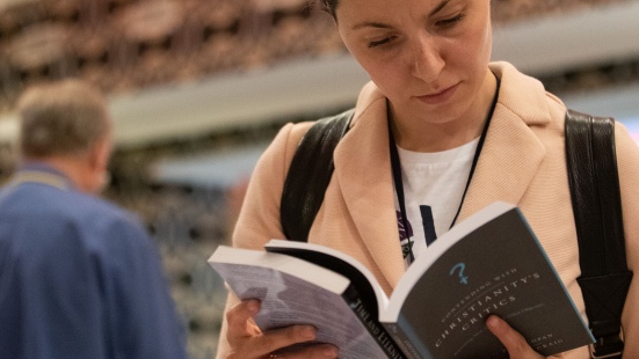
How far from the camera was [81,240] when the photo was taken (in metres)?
2.68

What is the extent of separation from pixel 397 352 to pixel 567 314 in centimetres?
18

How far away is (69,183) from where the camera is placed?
2893 millimetres

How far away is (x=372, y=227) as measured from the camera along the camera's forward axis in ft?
4.45

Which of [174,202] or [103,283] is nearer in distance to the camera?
[103,283]

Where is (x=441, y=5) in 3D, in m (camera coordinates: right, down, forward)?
(0.15, -0.21, 1.34)

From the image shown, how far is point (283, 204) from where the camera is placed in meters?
1.46

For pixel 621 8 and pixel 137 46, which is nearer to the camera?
pixel 621 8

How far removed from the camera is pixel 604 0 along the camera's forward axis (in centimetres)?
507

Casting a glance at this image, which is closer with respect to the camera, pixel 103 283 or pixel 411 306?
pixel 411 306

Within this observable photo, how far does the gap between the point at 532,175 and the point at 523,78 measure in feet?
0.64

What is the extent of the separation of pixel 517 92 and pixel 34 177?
68.3 inches

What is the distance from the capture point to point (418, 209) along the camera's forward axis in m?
1.40

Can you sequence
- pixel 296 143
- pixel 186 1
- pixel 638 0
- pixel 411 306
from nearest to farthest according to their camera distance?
pixel 411 306, pixel 296 143, pixel 638 0, pixel 186 1

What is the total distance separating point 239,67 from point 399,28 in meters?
5.01

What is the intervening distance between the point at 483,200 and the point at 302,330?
0.30 m

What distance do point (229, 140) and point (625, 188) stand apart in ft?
20.5

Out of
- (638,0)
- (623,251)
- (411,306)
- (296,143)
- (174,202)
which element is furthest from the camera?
(174,202)

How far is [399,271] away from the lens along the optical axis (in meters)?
1.32

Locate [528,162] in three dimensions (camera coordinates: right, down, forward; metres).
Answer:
(0.25, -0.02, 1.33)

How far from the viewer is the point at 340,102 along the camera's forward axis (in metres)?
6.79

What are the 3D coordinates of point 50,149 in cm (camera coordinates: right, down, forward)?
(-70, -8, 290)

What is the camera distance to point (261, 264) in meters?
1.12
